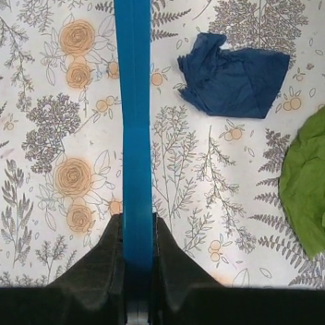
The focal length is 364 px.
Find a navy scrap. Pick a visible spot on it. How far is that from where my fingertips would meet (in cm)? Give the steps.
Where the fingertips would meet: at (141, 224), depth ≈ 14.9 cm
Navy scrap: at (232, 81), depth ≈ 33.3 cm
Ahead = object depth − fingertip depth = 33.3 − 14.9 = 18.4 cm
Right of the fingertips ≈ 8.2 cm
Down from the fingertips ≈ -10.7 cm
Straight-line distance = √(ahead² + right² + down²) = √(18.4² + 8.2² + (-10.7)²) = 22.8 cm
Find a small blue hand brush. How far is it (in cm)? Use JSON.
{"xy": [130, 91], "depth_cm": 8.6}
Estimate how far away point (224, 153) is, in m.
0.34
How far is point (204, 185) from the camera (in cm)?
34.0
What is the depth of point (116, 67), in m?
0.37
